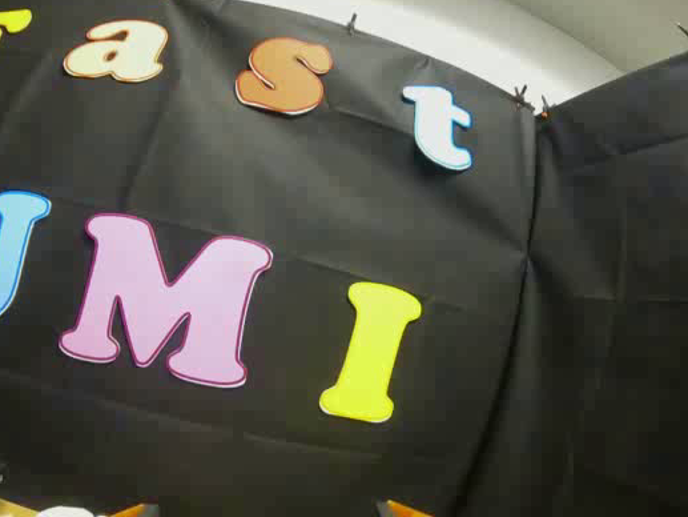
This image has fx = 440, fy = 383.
How far is pixel (103,145) from where the picture was taken in cm? Leave out the unit.

74.3

Give me the depth of pixel (241,415). Measure in cm. Leave out the unit.

73.5

Checking: how far is pixel (627,280) from my camera right now in cm? Leave out the unit.

77.5

Camera-wise, pixel (527,392) or pixel (160,327), which is closer?

pixel (160,327)

